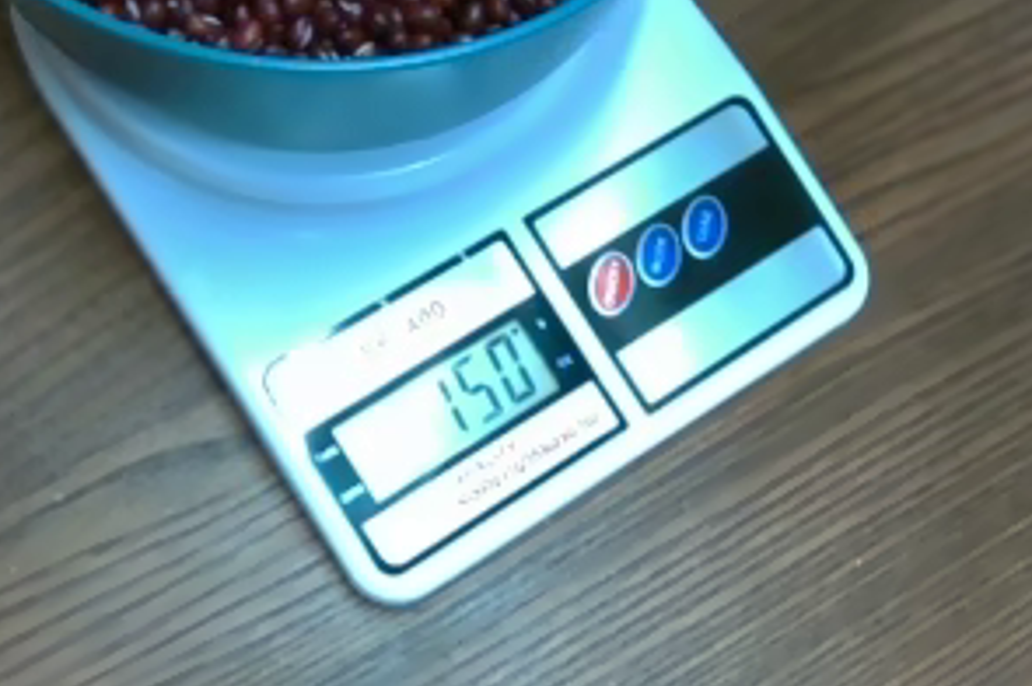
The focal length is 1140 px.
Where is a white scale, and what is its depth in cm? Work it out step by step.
Position in the image: (484, 299)
Edge pixels: (194, 327), (696, 9)
Size in the image = √((696 - 194)² + (327 - 9)²) = 594 px
Actual size ≈ 15.0 cm
Distance from the camera = focal length × actual size / size in the image = 1140 × 15.0 / 594 = 28.8 cm
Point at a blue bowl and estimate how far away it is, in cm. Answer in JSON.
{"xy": [274, 103], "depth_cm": 20.5}
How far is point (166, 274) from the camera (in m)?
0.260
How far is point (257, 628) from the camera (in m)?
0.265
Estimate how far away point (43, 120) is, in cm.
28.8
